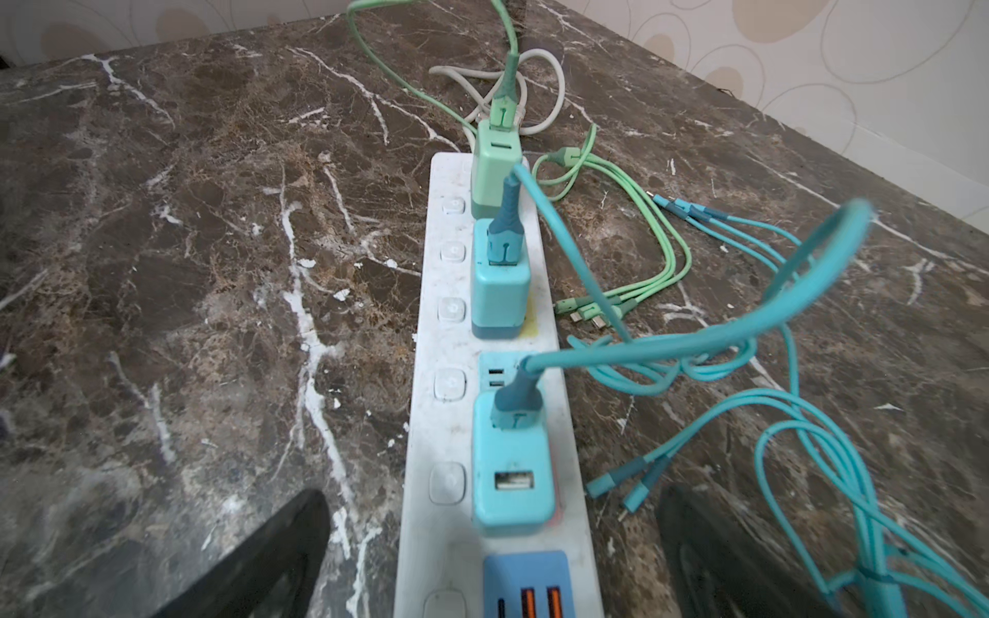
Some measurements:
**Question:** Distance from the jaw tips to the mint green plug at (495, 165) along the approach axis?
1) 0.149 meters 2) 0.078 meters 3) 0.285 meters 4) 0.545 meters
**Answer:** 1)

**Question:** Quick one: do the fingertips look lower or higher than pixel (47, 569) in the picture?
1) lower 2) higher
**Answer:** 2)

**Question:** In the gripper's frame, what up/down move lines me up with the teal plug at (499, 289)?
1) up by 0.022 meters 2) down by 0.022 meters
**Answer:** 1)

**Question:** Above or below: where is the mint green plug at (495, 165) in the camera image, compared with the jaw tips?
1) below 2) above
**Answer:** 2)

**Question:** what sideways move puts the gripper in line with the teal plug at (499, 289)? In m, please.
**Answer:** right by 0.002 meters

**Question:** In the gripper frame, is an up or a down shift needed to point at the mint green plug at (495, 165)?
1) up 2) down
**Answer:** 1)

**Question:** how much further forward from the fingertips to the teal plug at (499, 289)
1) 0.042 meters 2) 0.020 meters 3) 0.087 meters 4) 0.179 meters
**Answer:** 3)

